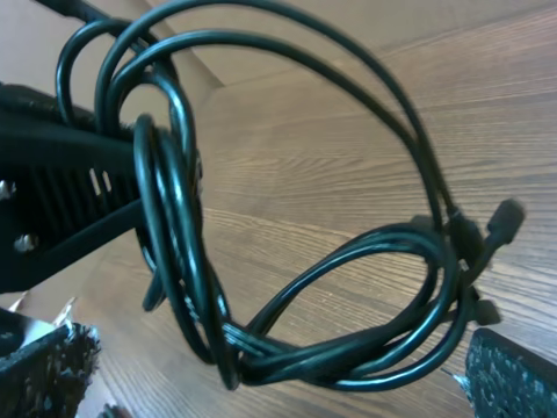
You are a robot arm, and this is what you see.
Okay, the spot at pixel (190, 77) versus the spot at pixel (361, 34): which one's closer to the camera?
the spot at pixel (361, 34)

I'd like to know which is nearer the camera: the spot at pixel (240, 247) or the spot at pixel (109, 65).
the spot at pixel (109, 65)

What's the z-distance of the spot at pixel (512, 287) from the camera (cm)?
33.9 centimetres

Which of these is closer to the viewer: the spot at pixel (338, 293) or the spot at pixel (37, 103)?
the spot at pixel (37, 103)

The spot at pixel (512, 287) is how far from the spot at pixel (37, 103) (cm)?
37.9 centimetres

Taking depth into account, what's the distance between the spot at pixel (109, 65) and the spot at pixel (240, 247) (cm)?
50.3 centimetres

